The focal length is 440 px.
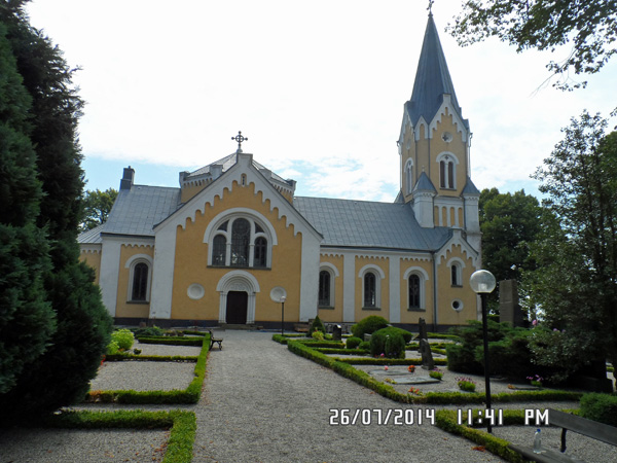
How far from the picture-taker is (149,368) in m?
11.6

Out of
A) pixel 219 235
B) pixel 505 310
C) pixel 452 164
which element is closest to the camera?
pixel 505 310

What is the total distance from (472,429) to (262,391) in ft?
14.4

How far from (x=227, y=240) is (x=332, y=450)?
21500mm

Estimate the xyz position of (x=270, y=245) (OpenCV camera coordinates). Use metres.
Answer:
(-2.33, 0.86, 27.06)

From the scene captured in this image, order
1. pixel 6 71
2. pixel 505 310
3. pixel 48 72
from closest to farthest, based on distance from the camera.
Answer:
pixel 6 71, pixel 48 72, pixel 505 310

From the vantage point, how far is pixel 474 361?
12352 mm

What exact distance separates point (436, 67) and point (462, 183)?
10.2 metres

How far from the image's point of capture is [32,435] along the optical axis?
595cm

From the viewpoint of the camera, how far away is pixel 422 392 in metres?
9.16

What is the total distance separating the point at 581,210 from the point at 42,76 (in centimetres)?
1091

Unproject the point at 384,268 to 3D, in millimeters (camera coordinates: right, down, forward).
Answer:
(5342, 2580, 30812)

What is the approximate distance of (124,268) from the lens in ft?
86.9

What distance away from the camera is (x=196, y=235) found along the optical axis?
85.5ft

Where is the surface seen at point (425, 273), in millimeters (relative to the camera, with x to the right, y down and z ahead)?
(8336, 2975, 31141)

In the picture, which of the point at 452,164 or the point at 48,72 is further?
the point at 452,164

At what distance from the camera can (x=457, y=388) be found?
32.9 ft

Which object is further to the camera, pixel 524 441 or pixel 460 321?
pixel 460 321

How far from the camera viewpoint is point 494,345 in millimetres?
11789

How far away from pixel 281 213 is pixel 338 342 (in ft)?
34.7

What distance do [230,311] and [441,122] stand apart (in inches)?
891

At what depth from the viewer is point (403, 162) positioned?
126ft

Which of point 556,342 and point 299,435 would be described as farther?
point 556,342
